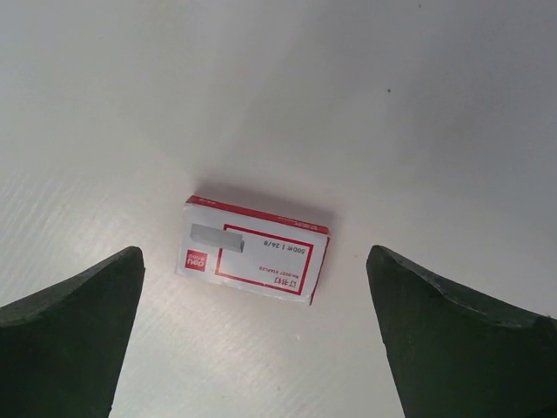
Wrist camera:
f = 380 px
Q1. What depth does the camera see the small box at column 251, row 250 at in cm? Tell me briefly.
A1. The distance from the camera to the small box at column 251, row 250 is 18.0 cm.

